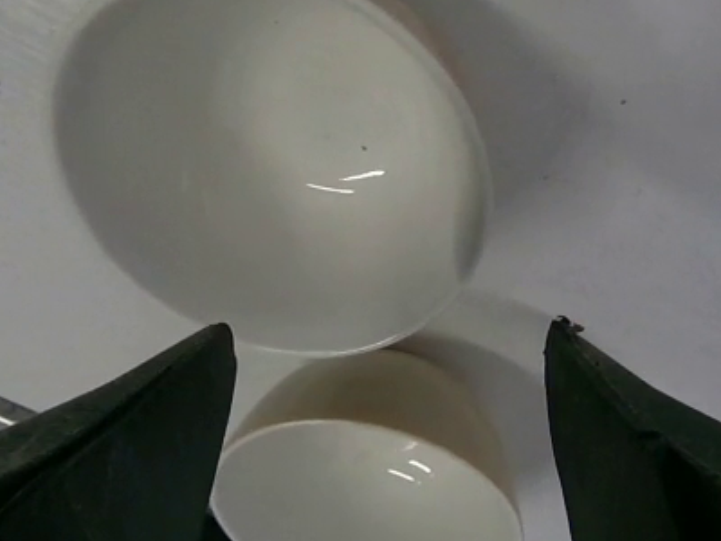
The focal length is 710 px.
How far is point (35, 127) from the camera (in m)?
0.253
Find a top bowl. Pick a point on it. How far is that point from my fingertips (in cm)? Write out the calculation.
Where the fingertips would meet: pixel (385, 342), depth ≈ 14.9 cm
Top bowl: pixel (271, 148), depth ≈ 24.1 cm
Forward = object depth - fingertip depth = 24.1 - 14.9 = 9.2 cm
Right of the fingertips ≈ -4.2 cm
Down from the fingertips ≈ -5.4 cm
Total distance = sqrt(forward^2 + right^2 + down^2) = sqrt(9.2^2 + (-4.2)^2 + (-5.4)^2) = 11.5 cm
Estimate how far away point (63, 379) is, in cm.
33.8
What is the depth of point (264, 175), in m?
0.242
